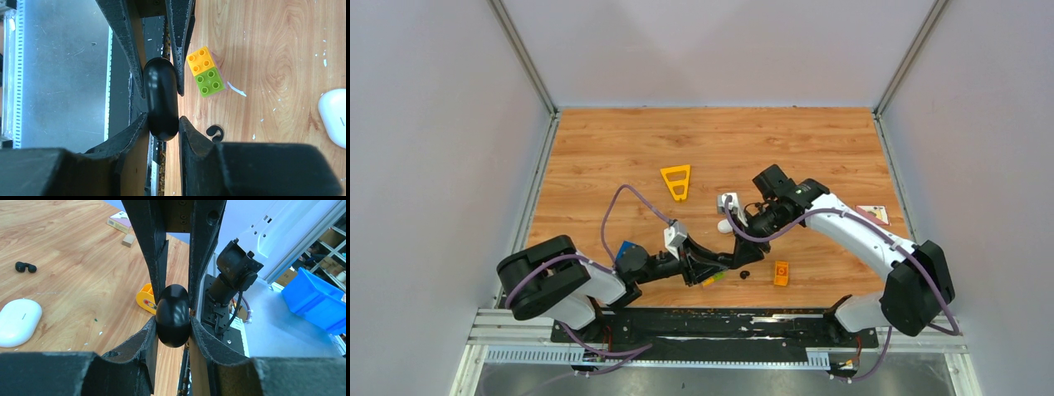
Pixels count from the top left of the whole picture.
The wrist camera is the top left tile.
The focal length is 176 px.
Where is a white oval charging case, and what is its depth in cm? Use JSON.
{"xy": [335, 118], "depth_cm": 18.9}
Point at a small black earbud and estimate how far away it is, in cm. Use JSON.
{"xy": [213, 131], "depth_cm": 26.1}
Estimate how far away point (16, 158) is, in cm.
3.3
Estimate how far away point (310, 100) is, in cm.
21.7
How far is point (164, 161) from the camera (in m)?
0.31
